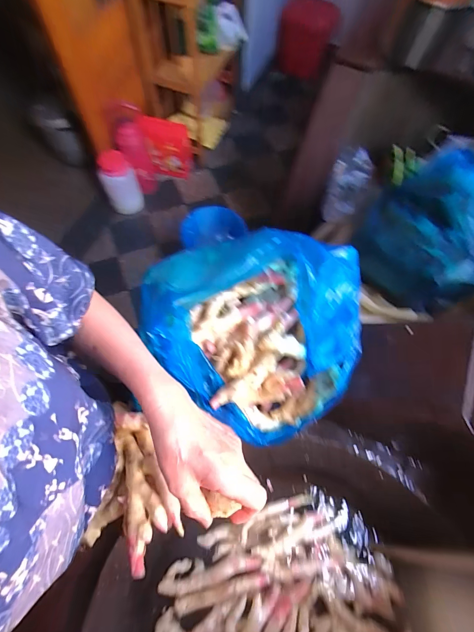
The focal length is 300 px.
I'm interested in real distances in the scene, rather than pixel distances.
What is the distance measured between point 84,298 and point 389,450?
546 millimetres

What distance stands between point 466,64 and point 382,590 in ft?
5.280

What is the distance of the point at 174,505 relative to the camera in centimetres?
37.3

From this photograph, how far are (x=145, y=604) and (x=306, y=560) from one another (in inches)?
10.82

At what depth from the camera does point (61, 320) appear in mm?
301

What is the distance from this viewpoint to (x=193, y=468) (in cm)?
24.9

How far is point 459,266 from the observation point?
64.8cm

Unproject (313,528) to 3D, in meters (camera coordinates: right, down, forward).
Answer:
(0.134, 0.381, 0.489)

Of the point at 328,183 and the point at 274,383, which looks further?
the point at 328,183

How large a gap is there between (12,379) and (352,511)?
583 mm

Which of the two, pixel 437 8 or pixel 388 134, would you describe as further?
pixel 388 134

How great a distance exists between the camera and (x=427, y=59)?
1.172 meters

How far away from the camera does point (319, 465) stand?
0.510 meters

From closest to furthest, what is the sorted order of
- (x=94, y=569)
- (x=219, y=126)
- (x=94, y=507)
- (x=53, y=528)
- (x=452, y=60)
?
(x=53, y=528)
(x=94, y=507)
(x=94, y=569)
(x=452, y=60)
(x=219, y=126)

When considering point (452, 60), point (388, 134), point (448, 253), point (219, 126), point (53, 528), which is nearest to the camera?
point (53, 528)

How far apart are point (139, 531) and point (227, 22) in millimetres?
2515

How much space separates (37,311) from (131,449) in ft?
0.855

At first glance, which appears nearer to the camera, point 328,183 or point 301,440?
point 301,440

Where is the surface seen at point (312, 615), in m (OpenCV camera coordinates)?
(0.126, 0.503, 0.443)

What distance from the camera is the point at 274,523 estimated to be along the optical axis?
0.492 meters

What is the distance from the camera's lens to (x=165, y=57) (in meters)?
1.999

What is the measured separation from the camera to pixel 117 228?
5.848ft

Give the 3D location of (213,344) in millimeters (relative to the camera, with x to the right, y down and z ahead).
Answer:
(-38, 50, 460)
